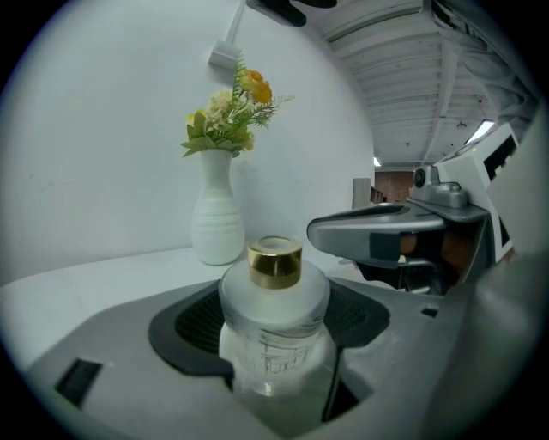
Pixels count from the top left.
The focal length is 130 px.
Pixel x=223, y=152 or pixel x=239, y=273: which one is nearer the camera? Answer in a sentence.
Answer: Pixel x=239, y=273 is closest.
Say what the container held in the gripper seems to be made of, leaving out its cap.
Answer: Clear glass or plastic
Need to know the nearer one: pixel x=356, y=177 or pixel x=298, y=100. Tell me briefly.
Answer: Closer: pixel x=298, y=100
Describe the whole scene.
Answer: A grey gripper is around a clear container with a shiny gold cap, close to the camera. Behind it, a white ribbed vase with yellow and orange flowers stands on a white table against a pale wall. To the right are more grey machine parts and a room with a white ceiling and bright lights.
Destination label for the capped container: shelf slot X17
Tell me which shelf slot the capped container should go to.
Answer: The capped container should go to shelf slot X17.
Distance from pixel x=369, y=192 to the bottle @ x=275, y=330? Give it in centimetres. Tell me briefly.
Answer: ~113 cm
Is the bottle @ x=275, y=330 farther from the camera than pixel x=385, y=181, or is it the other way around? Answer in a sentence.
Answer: Pixel x=385, y=181 is the more distant one.
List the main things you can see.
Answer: There is a clear container with a gold cap, a white vase of flowers, a white table, and grey gripper parts.
